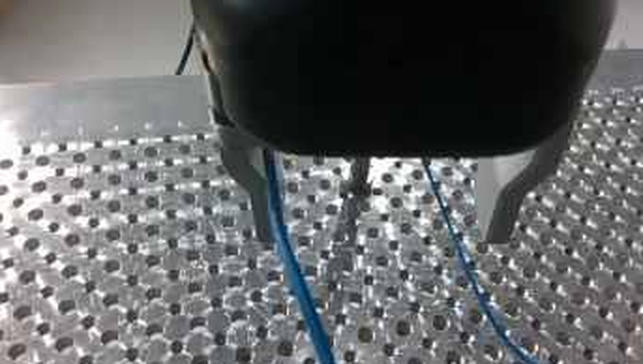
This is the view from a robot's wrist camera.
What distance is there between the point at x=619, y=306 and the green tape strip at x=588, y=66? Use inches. I'd need a view that shows the green tape strip, and this one doesn't.
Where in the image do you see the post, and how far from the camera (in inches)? x=358, y=175, 13.2 inches
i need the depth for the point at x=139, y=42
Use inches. 62.2 inches
